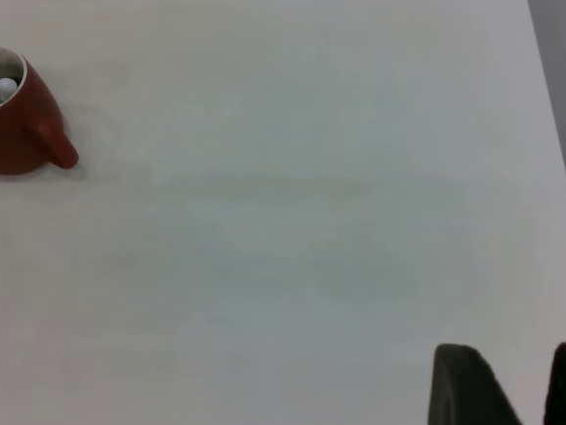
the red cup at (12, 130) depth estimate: 51.2 cm.
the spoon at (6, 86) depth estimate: 53.0 cm.
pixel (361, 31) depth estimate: 66.7 cm.
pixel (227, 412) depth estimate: 45.8 cm.
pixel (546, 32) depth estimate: 78.9 cm.
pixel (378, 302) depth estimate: 50.6 cm.
